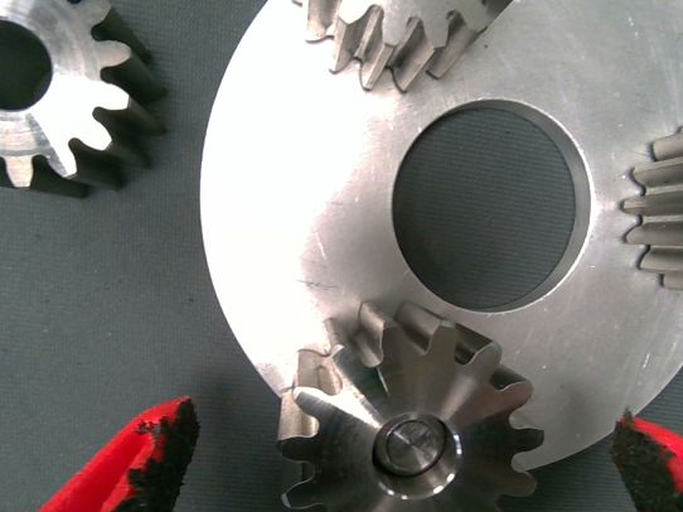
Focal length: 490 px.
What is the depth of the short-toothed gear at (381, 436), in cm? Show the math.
Actual size ~ 4.9 cm
Opposite edges: (288, 395), (516, 496)
Apparent size = sqrt((516 - 288)**2 + (496 - 395)**2) = 249 px
Depth = focal length * actual size / apparent size = 490 * 4.9 / 249 = 9.6 cm
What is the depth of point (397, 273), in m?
0.118
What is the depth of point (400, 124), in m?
0.112
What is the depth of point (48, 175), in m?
0.094
